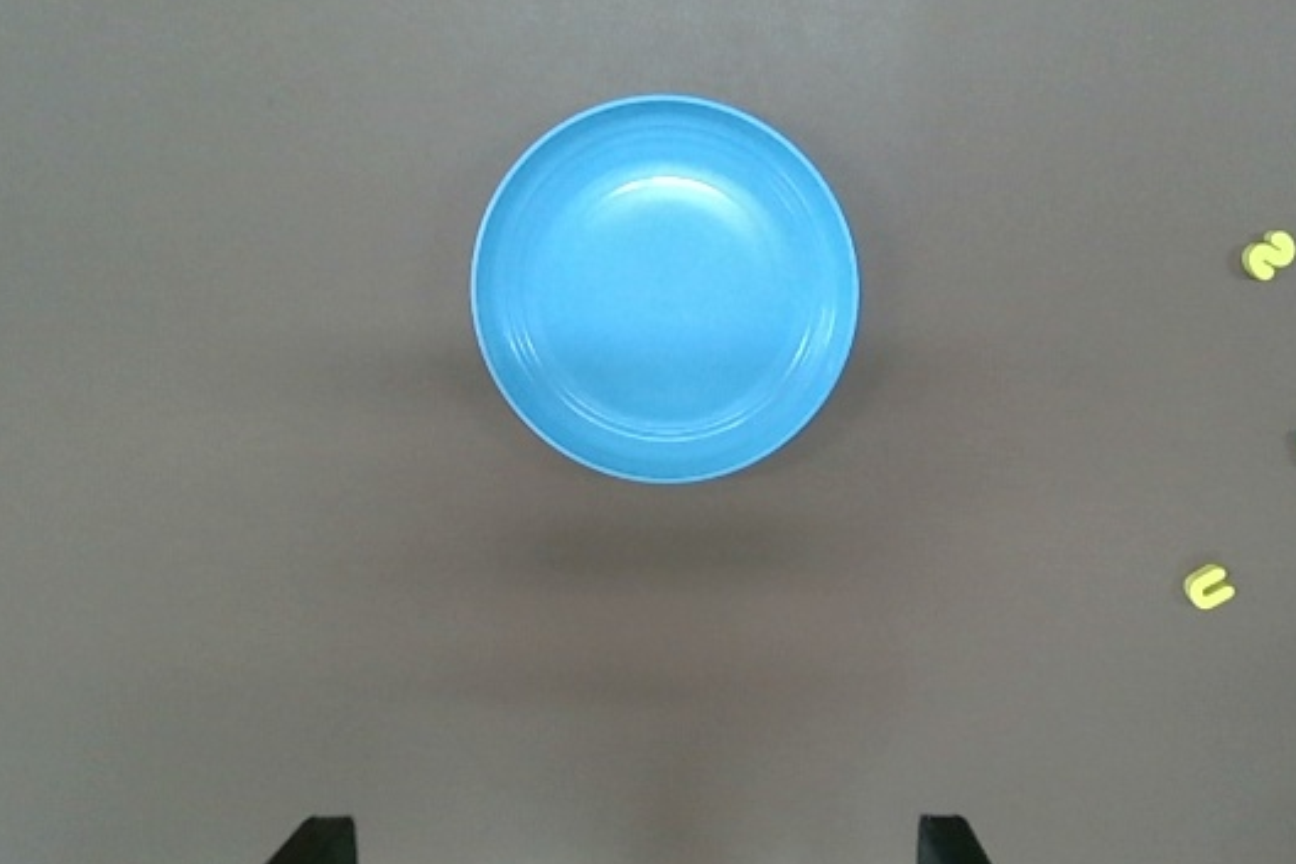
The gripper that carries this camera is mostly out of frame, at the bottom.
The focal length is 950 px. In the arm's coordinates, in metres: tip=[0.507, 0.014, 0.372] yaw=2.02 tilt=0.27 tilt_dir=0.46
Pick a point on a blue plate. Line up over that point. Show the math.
Blue plate: pixel (668, 290)
Spot straight below the gripper: (676, 348)
Error right in the image ≈ -0.003 m
Error up in the image ≈ 0.030 m
Image right, in the arm's axes = (cos(yaw), sin(yaw)) = (cos(2.02), sin(2.02)) = (-0.434, 0.901)
Image up, in the arm's axes = (-sin(yaw), cos(yaw)) = (-0.901, -0.434)
Move = error right * image right + error up * image up = -0.003 * (-0.434, 0.901) + 0.030 * (-0.901, -0.434) = (-0.026, -0.016) m
New position = tip + move = (0.507, 0.014) + (-0.026, -0.016) = (0.481, -0.002) m
Length of the move = sqrt((-0.026)^2 + (-0.016)^2) = 0.031 m
Already lined up (within 0.02 m)? 0.031 >= 0.02, so no
